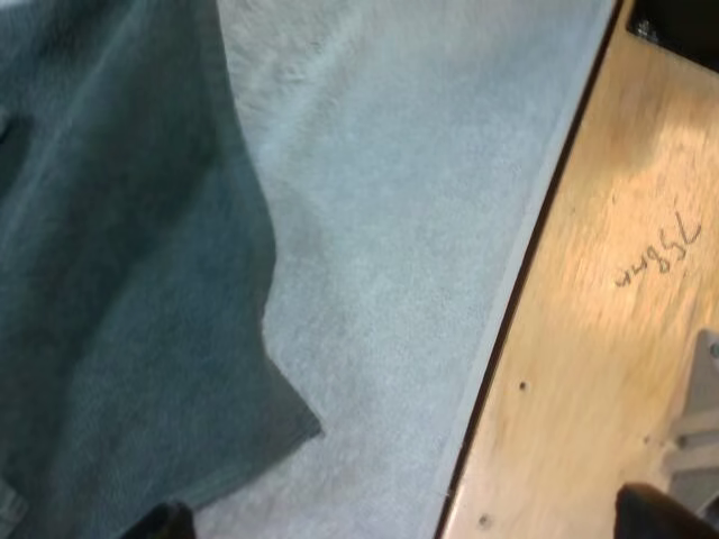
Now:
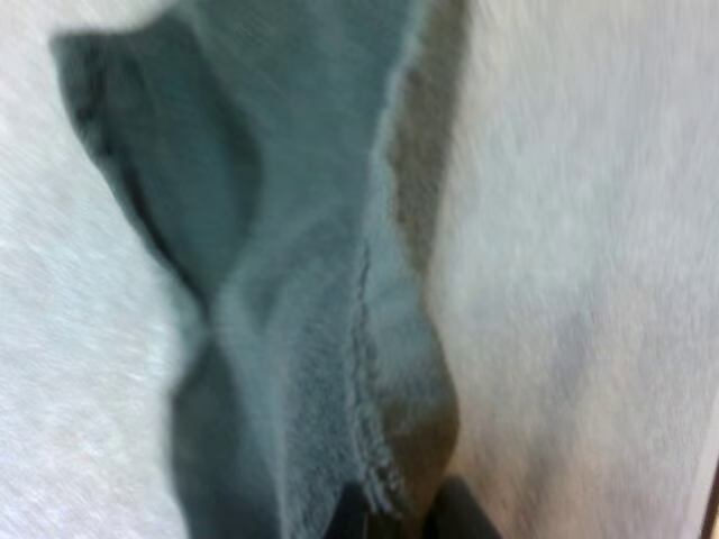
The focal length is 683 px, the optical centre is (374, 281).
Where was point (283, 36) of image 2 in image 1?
out of view
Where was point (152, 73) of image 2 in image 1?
out of view
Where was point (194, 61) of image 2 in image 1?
out of view
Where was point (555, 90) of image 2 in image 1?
[402, 77]
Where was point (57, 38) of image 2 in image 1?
out of view
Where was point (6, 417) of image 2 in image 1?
out of view
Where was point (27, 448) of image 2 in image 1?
out of view
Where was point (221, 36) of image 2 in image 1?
out of view
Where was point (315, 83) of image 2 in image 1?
out of view
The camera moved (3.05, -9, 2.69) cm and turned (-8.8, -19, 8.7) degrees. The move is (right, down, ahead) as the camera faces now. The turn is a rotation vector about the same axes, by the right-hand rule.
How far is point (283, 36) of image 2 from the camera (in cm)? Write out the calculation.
Same point in image 1: out of view, so can't triangulate
Estimated depth ≈ 22.0 cm
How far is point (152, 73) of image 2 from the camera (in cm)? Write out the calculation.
Same point in image 1: out of view, so can't triangulate
Estimated depth ≈ 22.9 cm
